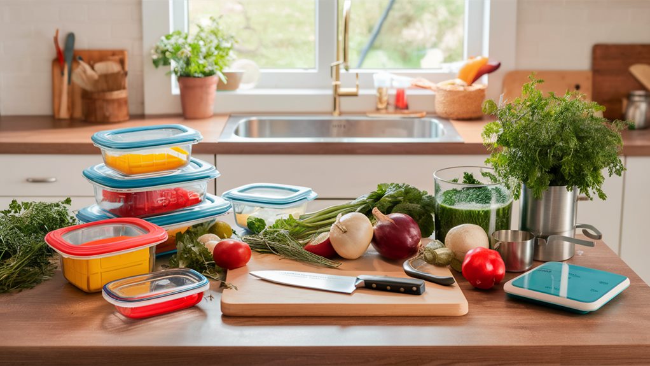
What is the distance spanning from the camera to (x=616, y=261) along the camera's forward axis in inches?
63.3

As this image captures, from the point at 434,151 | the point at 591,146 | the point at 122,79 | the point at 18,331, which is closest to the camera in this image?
the point at 18,331

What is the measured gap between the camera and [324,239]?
1.57 m

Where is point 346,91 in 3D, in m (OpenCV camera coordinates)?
(0.10, -0.43, 3.36)

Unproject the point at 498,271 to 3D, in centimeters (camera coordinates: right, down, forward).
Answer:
(35, 18, 141)

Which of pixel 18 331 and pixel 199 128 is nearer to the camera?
pixel 18 331

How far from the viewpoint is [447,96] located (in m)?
3.25

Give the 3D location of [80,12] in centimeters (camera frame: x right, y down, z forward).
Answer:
(-117, -82, 337)

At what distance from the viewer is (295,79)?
11.9 feet

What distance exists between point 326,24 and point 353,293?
7.93 ft

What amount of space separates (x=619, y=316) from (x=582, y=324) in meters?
0.09

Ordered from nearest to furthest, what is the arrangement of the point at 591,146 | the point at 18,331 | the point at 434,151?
1. the point at 18,331
2. the point at 591,146
3. the point at 434,151

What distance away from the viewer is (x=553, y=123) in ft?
4.86

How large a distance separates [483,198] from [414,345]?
491 millimetres

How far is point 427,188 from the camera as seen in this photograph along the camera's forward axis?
2816 mm

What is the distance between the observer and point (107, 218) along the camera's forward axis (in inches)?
62.2

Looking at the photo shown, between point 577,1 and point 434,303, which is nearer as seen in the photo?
point 434,303

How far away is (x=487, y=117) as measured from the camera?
3.42 m

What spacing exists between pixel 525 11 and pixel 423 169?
44.4 inches

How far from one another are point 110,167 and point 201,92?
1.67m

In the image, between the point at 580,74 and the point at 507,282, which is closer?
the point at 507,282

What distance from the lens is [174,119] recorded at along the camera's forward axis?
130 inches

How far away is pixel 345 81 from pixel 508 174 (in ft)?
7.12
